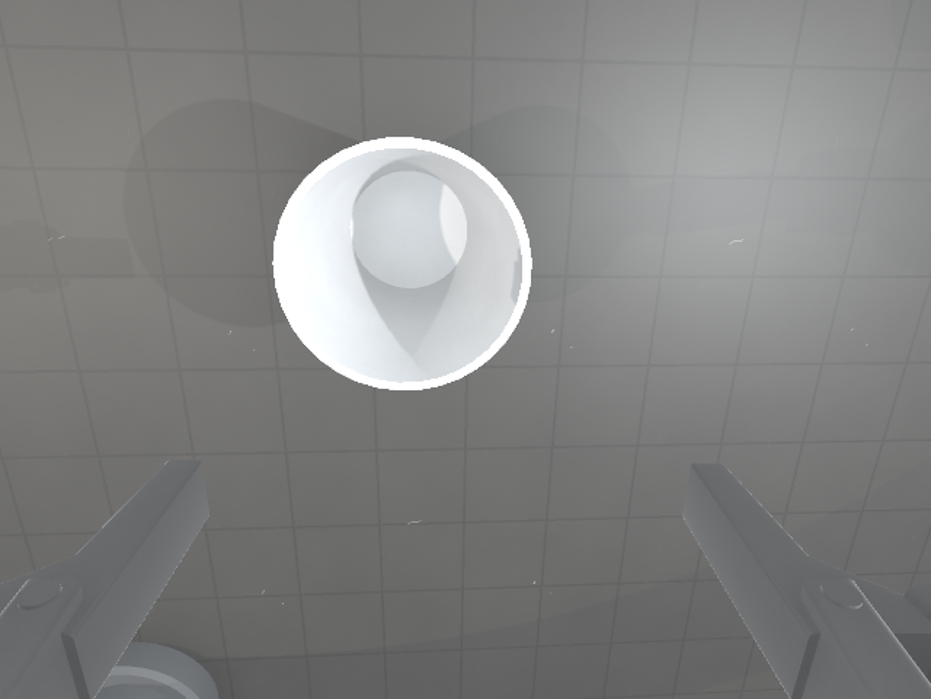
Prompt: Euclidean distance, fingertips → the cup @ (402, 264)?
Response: 0.186 m

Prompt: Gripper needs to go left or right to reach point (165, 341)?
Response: left

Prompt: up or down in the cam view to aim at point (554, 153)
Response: up

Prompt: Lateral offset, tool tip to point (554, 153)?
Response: 0.048 m to the right

